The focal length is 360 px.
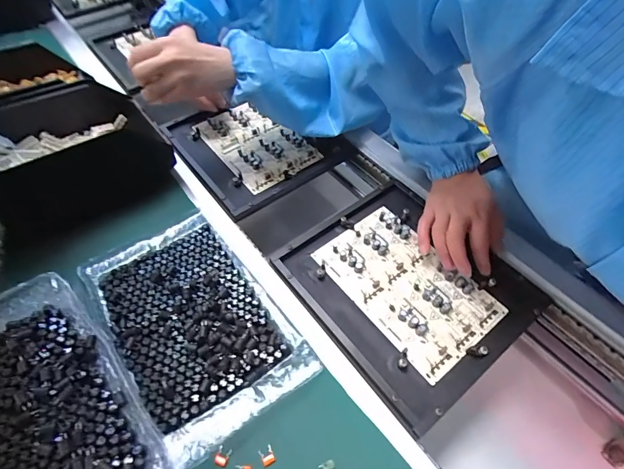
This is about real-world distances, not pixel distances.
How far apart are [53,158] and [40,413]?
11.11 inches

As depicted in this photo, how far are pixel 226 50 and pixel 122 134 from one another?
0.573 feet

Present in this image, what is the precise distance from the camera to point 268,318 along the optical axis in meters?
0.405

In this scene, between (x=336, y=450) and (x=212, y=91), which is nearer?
(x=336, y=450)

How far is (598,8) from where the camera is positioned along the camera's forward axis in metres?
0.167

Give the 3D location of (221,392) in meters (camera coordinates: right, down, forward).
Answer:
(-0.090, 0.158, 0.359)

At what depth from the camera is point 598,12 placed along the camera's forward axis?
0.552ft

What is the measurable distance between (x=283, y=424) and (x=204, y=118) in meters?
0.525

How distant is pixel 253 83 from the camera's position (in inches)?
17.43

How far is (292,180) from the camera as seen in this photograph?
0.546 m

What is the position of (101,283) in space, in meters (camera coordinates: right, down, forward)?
(-0.254, 0.059, 0.432)

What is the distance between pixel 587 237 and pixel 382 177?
0.325m

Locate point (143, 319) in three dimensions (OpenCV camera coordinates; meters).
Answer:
(-0.189, 0.095, 0.401)

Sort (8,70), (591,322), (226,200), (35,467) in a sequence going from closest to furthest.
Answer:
(35,467), (591,322), (226,200), (8,70)

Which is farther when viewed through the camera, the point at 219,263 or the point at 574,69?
the point at 219,263

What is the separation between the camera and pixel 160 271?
1.452ft

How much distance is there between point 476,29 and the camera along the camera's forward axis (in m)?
0.216

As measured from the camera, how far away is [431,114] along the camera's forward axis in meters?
0.452

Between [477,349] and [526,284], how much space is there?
112 millimetres

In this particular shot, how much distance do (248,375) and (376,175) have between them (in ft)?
1.202

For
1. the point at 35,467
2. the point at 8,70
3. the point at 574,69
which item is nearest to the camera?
the point at 574,69

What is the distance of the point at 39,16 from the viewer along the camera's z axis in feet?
3.100

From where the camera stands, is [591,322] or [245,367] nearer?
[245,367]
